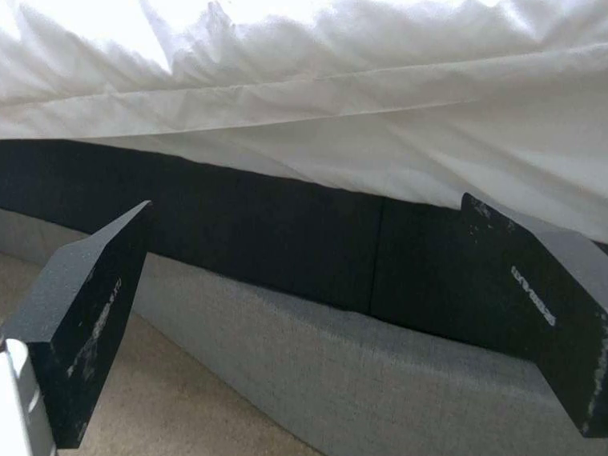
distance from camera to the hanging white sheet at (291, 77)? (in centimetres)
35.9 cm
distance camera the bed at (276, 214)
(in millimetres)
492 mm
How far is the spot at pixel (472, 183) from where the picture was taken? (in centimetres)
40.8 cm
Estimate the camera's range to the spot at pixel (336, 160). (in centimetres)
43.0 cm
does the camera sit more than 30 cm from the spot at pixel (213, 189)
yes
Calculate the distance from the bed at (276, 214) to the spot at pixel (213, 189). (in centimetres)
8.7 cm
